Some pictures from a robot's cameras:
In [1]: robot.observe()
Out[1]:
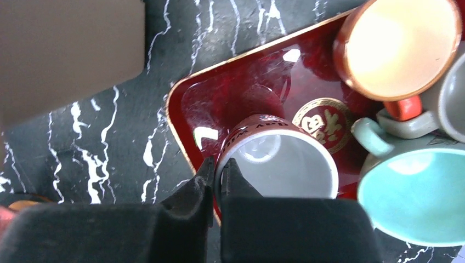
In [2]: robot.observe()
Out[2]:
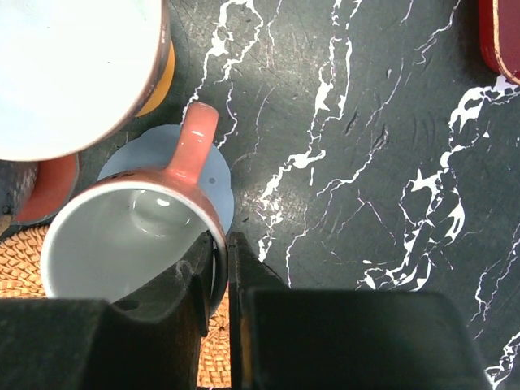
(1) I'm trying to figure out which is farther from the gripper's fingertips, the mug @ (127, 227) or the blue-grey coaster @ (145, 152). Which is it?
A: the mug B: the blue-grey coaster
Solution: B
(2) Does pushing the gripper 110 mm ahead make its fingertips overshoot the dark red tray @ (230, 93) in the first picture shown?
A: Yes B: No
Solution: A
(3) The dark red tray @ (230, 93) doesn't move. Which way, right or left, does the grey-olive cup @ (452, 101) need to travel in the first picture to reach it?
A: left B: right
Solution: A
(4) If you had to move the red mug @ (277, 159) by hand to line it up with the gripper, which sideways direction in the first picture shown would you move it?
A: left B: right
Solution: A
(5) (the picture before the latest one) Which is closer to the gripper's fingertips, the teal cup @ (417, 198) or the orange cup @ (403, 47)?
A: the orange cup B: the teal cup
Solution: A
